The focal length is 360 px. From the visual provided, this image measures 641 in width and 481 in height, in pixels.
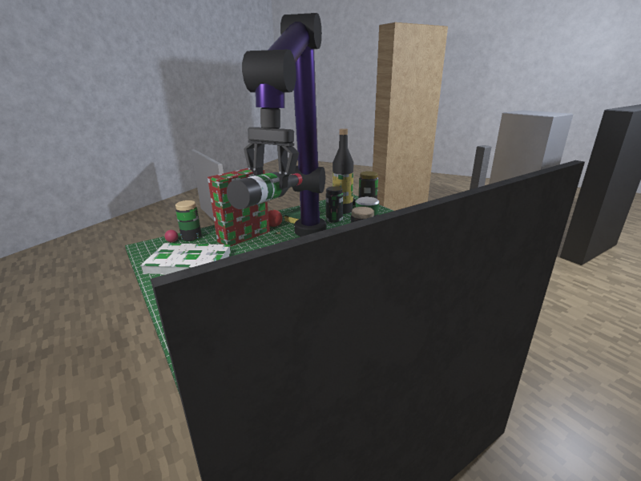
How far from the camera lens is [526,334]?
38.87 inches

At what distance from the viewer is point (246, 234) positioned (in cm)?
112.9

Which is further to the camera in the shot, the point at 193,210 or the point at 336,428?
the point at 193,210

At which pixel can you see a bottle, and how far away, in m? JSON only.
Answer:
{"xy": [258, 189], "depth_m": 0.736}

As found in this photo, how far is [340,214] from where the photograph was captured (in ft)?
4.100

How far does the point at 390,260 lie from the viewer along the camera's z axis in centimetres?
54.9

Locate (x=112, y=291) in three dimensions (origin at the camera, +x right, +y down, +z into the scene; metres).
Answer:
(-1.180, 0.289, 2.026)

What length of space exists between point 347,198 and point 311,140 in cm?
33.9

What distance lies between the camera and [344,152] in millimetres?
1258

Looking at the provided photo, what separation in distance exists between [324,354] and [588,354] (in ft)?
5.018

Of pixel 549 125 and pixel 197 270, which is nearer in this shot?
pixel 197 270

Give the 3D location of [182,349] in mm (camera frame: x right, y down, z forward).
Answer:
(-155, 123, 400)

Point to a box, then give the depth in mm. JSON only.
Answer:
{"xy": [231, 218], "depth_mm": 1072}

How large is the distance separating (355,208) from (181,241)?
0.563 m

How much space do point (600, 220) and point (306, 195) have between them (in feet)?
6.471

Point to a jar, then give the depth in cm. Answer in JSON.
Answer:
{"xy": [188, 220], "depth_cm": 110.6}

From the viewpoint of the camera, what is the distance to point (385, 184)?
251.2 cm

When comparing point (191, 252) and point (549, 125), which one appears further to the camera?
point (549, 125)

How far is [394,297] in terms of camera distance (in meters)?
0.588

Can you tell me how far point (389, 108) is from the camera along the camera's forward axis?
2.300m
